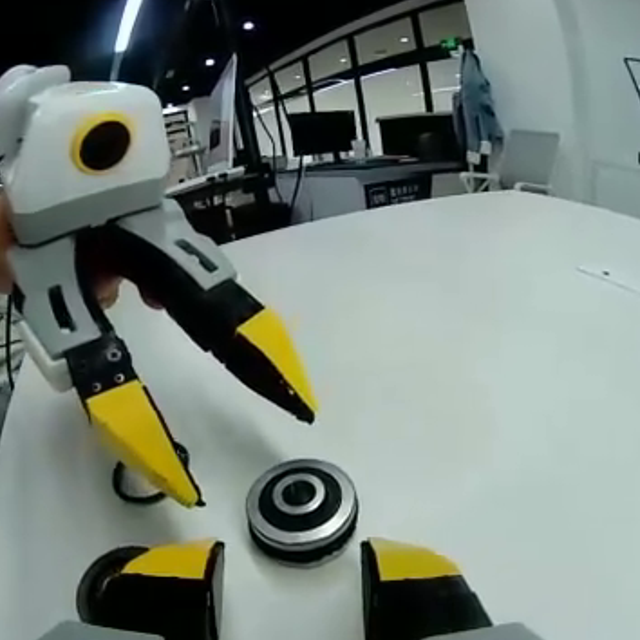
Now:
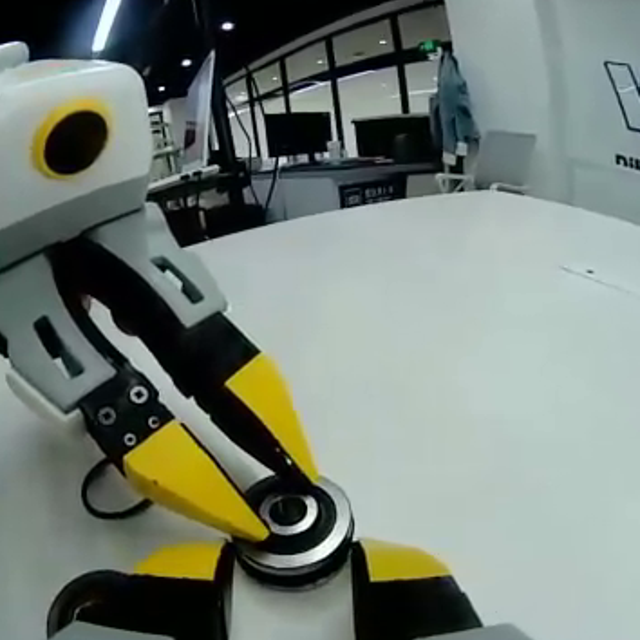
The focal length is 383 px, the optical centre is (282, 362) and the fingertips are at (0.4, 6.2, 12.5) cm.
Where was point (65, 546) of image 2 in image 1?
[95, 528]
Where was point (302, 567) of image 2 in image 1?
[308, 543]
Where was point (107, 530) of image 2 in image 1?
[136, 514]
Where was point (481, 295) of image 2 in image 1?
[497, 296]
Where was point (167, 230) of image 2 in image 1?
[184, 219]
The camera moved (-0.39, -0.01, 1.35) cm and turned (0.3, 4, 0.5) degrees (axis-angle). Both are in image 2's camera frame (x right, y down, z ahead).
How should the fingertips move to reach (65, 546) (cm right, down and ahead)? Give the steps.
Same point in image 1: (95, 528)
Lens distortion: too large to triangulate
Depth ≈ 13.4 cm
Right of the camera ≈ -9.5 cm
Down from the camera ≈ 8.1 cm
From the fingertips = (right, down, depth) - fingertips = (-9.5, 8.1, 13.4) - (0.4, 6.2, 12.5) = (-9.9, 1.9, 0.9) cm
Would the fingertips close on that exact spot? no
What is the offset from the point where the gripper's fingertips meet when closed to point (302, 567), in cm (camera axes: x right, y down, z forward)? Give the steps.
Same point in image 1: (308, 543)
Lens distortion: too large to triangulate
Depth ≈ 10.8 cm
Right of the camera ≈ 0.6 cm
Down from the camera ≈ 6.4 cm
From the fingertips = (right, down, depth) - fingertips = (0.6, 6.4, 10.8) - (0.4, 6.2, 12.5) = (0.2, 0.2, -1.7) cm
Would the fingertips close on that exact spot? yes
